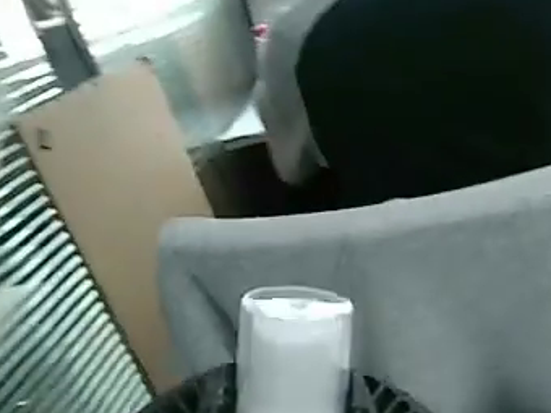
Query: Is the camera more than 50 inches away from the point at 542,302?
Result: no
Query: Compute the depth of the point at 456,238 in camera coordinates.
Result: It's 19.3 inches away.
Query: Where along the depth axis is the point at 326,242, counting from the camera?
Result: Looks like 20.4 inches.
Query: camera to the point at 430,238 distance pls
Result: 19.4 inches, roughly.
Query: Estimate the camera's range to the point at 467,326.
Result: I'd estimate 20.2 inches.
Query: How far away from the viewer does the point at 415,310 sit?
Result: It's 20.2 inches away.
